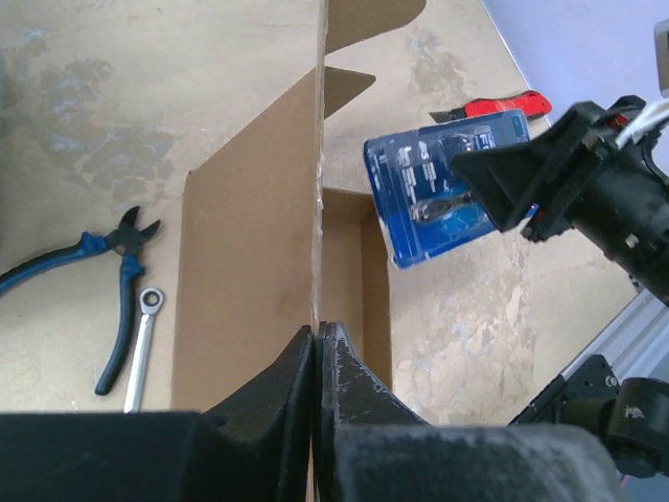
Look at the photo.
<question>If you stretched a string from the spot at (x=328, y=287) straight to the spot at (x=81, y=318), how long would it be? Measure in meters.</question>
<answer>0.216 m</answer>
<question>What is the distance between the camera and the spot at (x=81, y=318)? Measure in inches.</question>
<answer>14.3 in</answer>
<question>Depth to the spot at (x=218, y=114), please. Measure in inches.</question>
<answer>17.5 in</answer>
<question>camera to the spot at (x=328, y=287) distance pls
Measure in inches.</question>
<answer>17.7 in</answer>
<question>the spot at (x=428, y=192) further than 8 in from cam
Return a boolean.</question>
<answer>True</answer>
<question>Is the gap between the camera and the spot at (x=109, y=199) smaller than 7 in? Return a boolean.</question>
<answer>False</answer>
